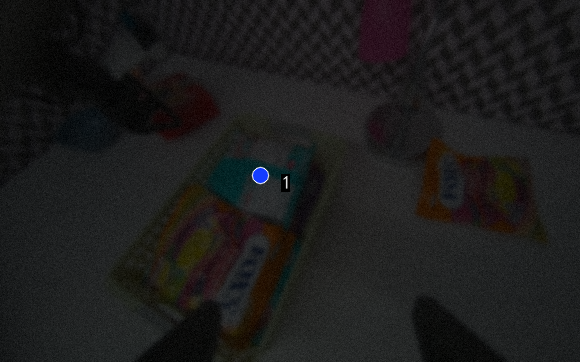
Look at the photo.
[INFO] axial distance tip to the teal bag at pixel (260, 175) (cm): 22.6
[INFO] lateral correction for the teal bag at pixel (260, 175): left
